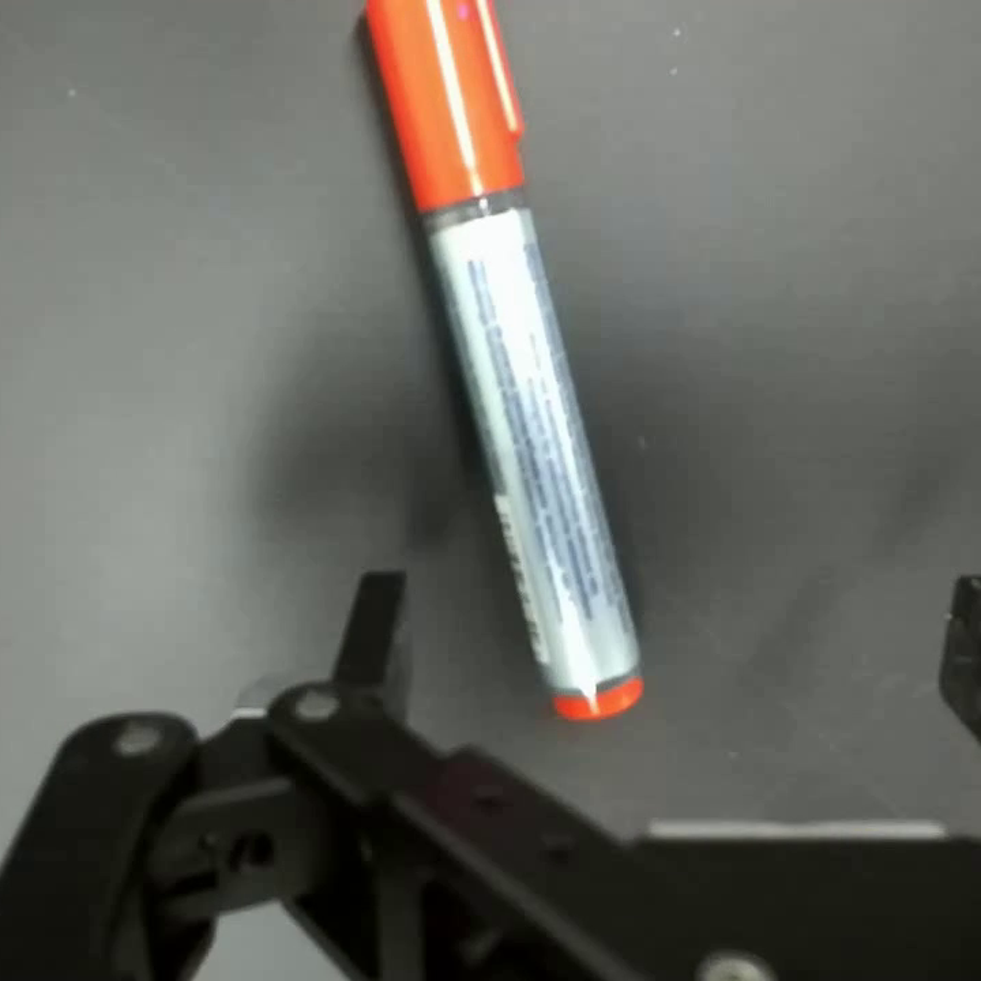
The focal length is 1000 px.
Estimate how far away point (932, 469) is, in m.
0.196
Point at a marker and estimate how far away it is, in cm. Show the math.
Position in the image: (519, 433)
Opposite edges: (463, 365), (559, 339)
Apparent span = √((559 − 463)² + (365 − 339)²) = 99 px
Physical span ≈ 1.7 cm
Depth = focal length × physical span ÷ apparent span = 1000 × 1.7 ÷ 99 = 17.2 cm
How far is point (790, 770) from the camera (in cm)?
20.8
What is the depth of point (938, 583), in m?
0.202
